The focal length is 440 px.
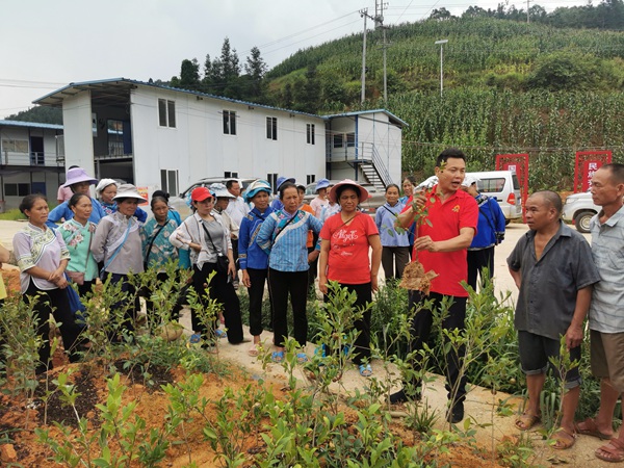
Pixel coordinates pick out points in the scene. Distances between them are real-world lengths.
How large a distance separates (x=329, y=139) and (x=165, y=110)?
12046 mm

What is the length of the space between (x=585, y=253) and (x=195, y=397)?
90.7 inches

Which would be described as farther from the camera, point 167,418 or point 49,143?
point 49,143

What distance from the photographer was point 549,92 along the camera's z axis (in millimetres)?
36875

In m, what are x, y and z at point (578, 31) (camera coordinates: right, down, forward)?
(46.05, -34.92, 76.44)

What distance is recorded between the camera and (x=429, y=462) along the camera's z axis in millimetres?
2297

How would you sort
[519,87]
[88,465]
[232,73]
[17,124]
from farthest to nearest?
[232,73] > [519,87] > [17,124] > [88,465]

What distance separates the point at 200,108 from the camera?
1995 centimetres

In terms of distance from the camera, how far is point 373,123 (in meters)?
27.6

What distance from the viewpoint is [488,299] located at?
2441mm

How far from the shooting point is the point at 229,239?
4.55 m

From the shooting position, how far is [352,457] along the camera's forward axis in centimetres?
214

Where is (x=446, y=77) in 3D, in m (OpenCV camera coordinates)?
(15.39, -17.89, 50.59)

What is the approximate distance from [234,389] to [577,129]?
32922 millimetres

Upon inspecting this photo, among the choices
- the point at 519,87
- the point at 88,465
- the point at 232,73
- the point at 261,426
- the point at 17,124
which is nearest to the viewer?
the point at 88,465

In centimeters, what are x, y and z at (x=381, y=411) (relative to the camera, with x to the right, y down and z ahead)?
(34, 86, 215)

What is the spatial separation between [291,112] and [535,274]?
74.7 feet

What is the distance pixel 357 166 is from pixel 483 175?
43.8ft

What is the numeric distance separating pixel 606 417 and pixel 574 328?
679mm

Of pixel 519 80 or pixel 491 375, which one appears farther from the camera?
pixel 519 80

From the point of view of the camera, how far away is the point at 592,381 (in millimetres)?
3334

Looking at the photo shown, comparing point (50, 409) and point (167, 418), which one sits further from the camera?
point (50, 409)

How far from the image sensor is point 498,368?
2135 mm
